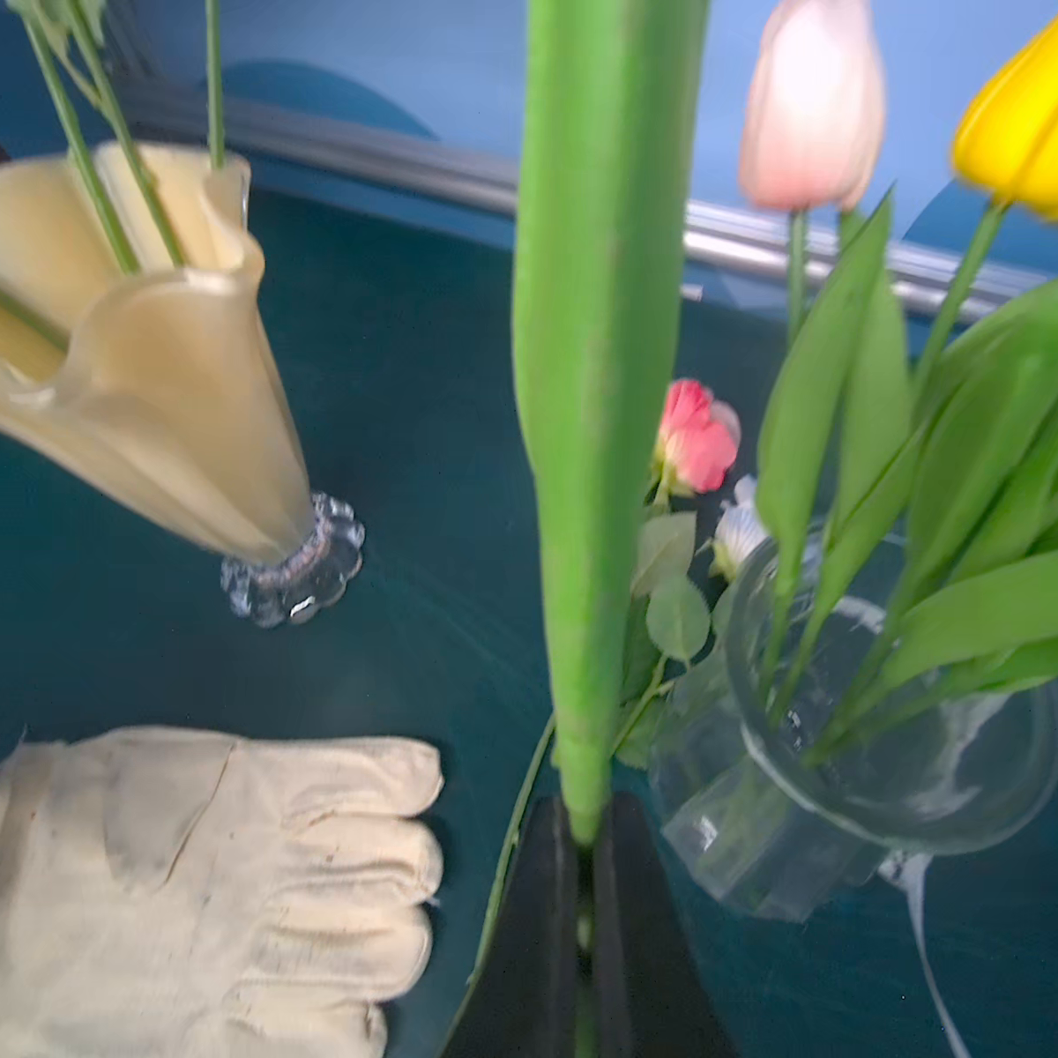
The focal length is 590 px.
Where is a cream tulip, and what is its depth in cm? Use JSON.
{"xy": [815, 97], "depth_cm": 14.2}
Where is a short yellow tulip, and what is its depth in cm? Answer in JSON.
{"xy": [1050, 126], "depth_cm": 12.9}
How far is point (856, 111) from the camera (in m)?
0.142
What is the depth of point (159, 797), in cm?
31.9
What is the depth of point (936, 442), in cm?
16.4
